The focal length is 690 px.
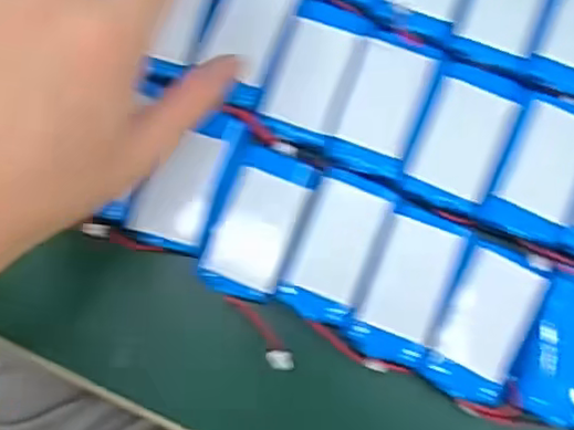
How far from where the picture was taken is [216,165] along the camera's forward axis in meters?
0.320

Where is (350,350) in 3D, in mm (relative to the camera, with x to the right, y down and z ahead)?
(28, 62, 318)

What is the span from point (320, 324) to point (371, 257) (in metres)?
0.038

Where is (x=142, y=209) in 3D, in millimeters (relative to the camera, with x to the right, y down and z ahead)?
(-66, -3, 315)

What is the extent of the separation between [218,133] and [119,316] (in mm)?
106

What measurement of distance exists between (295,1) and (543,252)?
16.1 cm

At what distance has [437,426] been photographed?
335 mm

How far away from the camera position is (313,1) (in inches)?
12.98

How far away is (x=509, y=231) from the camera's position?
314 millimetres

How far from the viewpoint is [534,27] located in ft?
1.078

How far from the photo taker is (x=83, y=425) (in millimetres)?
450

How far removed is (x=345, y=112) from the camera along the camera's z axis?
322 mm

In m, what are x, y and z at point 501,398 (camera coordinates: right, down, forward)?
(0.093, 0.080, 0.308)

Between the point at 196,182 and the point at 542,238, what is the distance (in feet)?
0.514

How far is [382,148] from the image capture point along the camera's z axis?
0.320 metres

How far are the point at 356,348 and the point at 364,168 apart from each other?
8.2 cm

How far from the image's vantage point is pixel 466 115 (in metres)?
0.322

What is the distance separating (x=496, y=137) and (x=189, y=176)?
141mm
